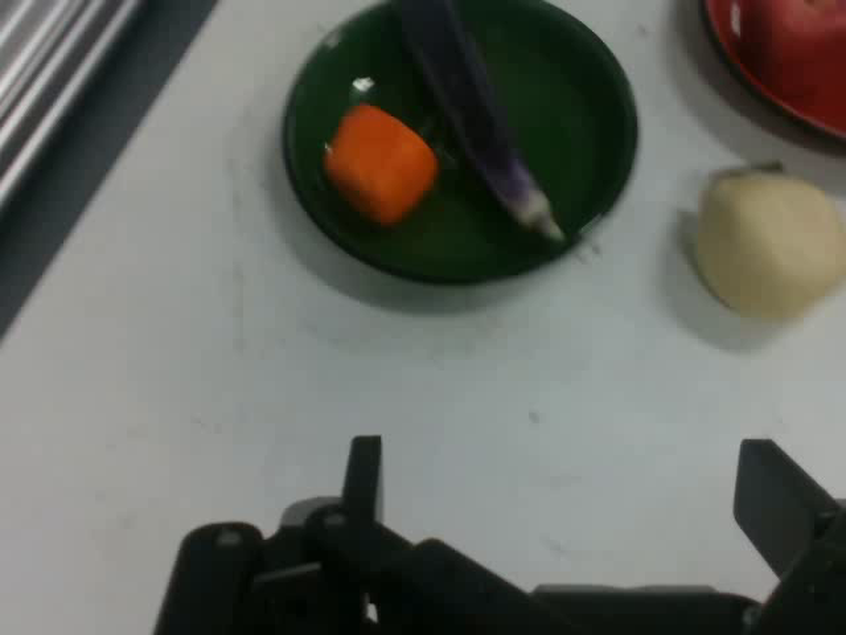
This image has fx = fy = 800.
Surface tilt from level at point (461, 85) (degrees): 24
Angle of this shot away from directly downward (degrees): 24
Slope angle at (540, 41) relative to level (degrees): 48
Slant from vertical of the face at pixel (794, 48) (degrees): 48
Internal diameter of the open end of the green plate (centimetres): 21.0
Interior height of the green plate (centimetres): 2.9
